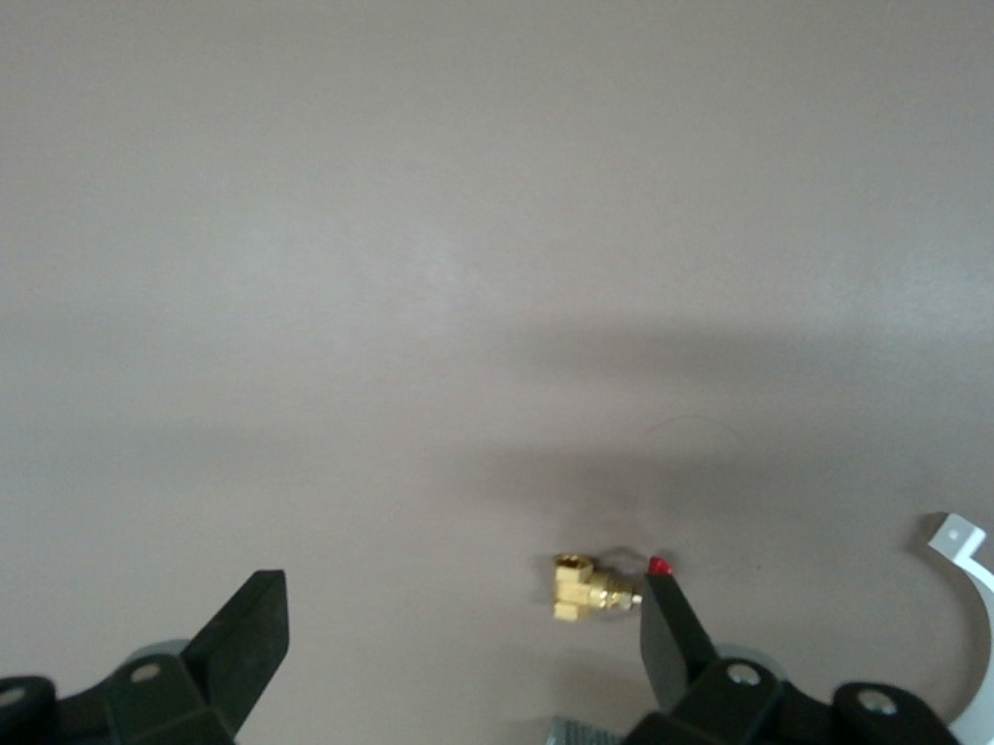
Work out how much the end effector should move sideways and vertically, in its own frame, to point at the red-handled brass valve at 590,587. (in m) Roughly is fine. right 0.07m, down 0.09m
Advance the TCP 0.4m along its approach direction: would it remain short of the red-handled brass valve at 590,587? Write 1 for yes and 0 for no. 0
